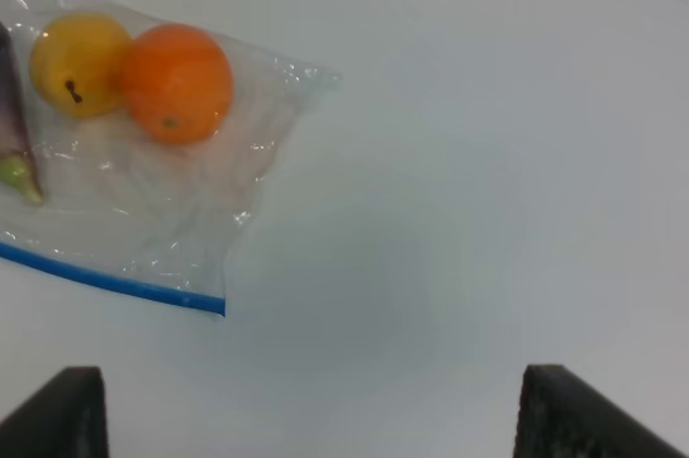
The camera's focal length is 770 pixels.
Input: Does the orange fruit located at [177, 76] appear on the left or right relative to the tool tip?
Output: Left.
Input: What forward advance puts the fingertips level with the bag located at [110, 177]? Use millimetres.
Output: 396 millimetres.
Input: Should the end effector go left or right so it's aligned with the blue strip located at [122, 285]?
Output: Left.
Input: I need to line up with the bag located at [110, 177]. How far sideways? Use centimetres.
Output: Left 10.9 centimetres.
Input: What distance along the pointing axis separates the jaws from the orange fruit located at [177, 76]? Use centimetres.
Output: 39.1 centimetres.
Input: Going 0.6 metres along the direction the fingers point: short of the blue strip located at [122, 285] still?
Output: Nope.
